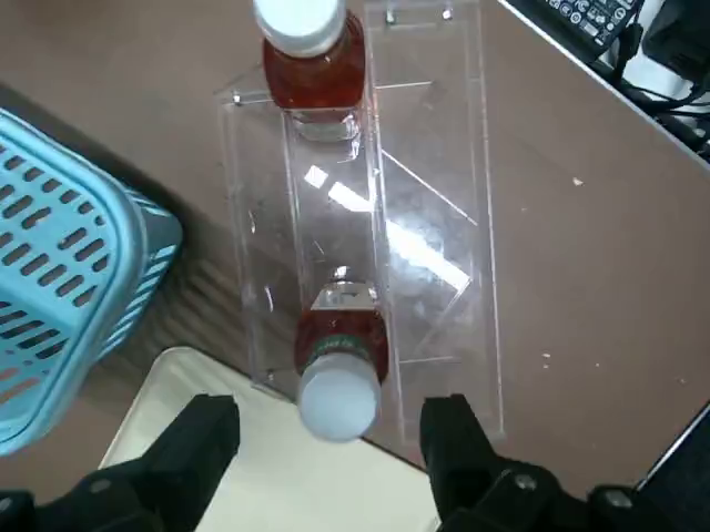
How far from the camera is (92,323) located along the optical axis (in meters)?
0.300

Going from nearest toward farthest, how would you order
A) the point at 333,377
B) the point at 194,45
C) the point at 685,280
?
the point at 333,377 → the point at 194,45 → the point at 685,280

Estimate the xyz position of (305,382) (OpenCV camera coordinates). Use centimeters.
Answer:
(-2.5, 5.4, 20.6)

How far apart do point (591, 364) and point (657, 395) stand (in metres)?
0.089

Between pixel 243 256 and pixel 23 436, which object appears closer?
pixel 23 436

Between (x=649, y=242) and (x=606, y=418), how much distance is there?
21.1 cm

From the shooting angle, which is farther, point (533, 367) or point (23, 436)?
point (533, 367)

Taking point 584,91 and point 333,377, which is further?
point 584,91

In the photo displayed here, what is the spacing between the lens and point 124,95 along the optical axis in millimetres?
454

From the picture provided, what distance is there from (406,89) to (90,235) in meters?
0.379

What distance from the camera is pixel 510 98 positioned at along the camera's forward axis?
0.459 meters

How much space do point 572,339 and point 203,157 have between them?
1.512 ft

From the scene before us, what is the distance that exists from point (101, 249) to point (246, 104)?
0.225 m

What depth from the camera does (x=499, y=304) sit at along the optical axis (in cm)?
48.4

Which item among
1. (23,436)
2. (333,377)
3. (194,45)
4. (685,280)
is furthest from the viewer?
(685,280)

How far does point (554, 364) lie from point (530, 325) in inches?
2.16

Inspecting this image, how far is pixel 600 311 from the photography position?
0.486m

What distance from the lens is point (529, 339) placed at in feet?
1.605

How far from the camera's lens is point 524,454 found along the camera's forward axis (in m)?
0.507

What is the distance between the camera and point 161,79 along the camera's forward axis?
0.453 m

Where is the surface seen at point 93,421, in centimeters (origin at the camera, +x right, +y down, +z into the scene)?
(-31.0, 17.7, 49.8)

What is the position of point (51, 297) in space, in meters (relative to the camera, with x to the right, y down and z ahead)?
(-0.342, 0.030, 0.474)

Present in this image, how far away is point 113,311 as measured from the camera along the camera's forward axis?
30.3cm
